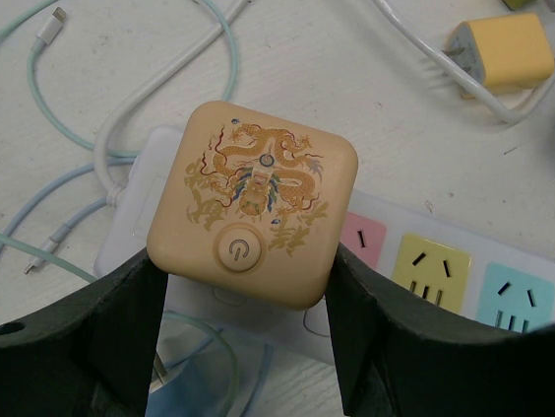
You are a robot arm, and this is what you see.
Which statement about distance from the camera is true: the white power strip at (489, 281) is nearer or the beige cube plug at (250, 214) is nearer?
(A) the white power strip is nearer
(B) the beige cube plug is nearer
B
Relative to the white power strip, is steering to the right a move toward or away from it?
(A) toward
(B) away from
A
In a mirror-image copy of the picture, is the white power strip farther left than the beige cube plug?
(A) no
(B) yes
B
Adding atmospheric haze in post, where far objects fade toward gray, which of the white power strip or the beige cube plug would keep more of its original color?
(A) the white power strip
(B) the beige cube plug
B
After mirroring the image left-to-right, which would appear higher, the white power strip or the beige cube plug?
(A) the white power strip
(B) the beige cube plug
B
